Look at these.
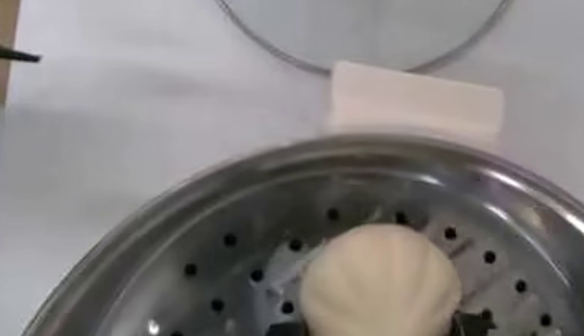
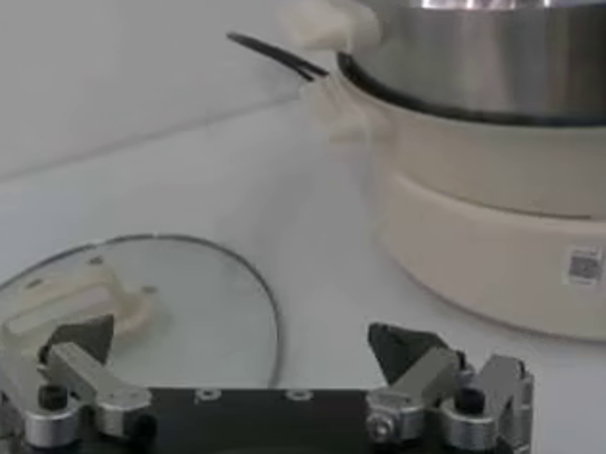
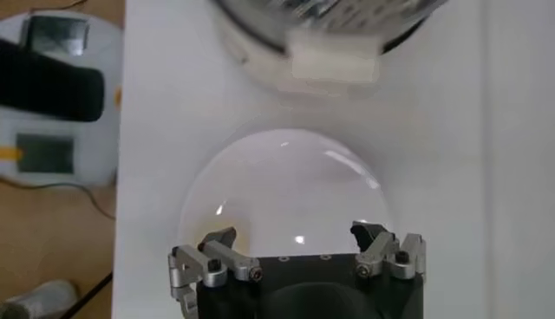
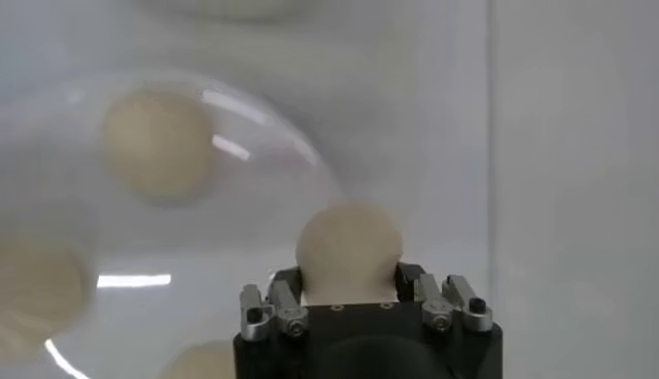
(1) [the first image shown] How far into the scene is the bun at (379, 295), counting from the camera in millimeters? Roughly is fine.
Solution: 215 mm
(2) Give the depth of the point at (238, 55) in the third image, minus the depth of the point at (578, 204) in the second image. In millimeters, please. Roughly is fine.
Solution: 78 mm
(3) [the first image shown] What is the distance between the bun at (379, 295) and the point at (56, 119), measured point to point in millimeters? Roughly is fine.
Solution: 324 mm
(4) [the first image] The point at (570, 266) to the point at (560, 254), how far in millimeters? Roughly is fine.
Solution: 8 mm
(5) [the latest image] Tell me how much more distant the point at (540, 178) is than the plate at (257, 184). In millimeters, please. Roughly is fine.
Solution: 120 mm
